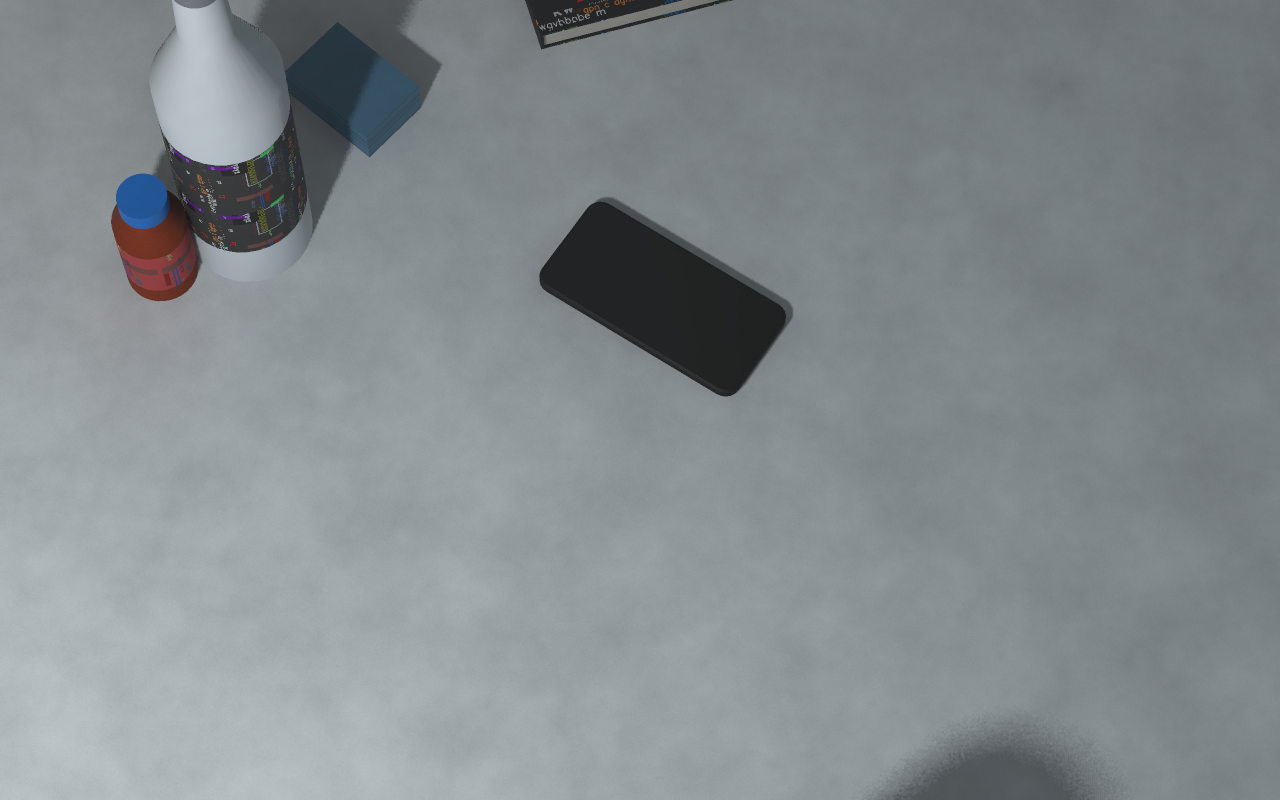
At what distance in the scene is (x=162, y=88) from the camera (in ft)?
5.905

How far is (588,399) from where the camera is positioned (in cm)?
194.2

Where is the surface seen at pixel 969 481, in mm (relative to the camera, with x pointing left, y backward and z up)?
(-196, -1922, -49)

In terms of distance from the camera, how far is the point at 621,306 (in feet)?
6.427

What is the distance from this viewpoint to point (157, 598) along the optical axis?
6.197 ft

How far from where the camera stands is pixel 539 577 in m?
1.896

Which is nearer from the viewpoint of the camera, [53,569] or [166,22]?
[53,569]

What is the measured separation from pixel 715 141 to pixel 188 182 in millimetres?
343

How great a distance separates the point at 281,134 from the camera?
1846 mm

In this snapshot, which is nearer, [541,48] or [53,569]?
[53,569]

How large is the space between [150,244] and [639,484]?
12.68 inches

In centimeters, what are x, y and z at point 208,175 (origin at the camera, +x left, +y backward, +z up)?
(24.7, -184.9, 12.9)

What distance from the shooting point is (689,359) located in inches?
76.56

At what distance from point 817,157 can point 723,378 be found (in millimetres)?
167

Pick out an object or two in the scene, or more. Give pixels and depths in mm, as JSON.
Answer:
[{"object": "bottle", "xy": [153, 239], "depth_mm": 1901}, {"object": "block", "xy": [353, 89], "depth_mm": 1997}]

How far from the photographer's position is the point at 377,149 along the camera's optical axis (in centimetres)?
201.1

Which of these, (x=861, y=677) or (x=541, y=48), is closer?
(x=861, y=677)

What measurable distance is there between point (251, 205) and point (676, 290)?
265mm
